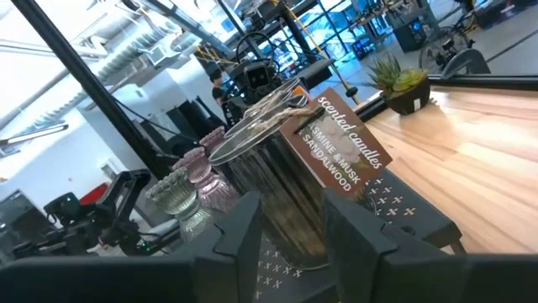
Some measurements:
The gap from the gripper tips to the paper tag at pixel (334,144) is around 0.051 m.
